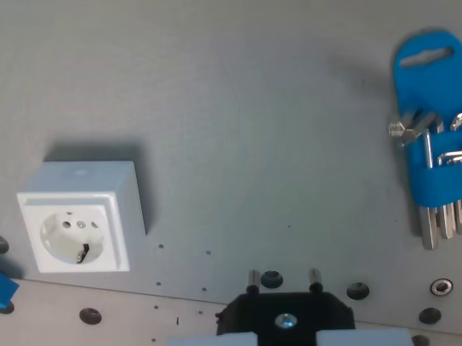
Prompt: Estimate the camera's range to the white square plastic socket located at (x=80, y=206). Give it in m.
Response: 0.316 meters.

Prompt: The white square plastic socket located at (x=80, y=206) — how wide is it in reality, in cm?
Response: 7.4 centimeters.

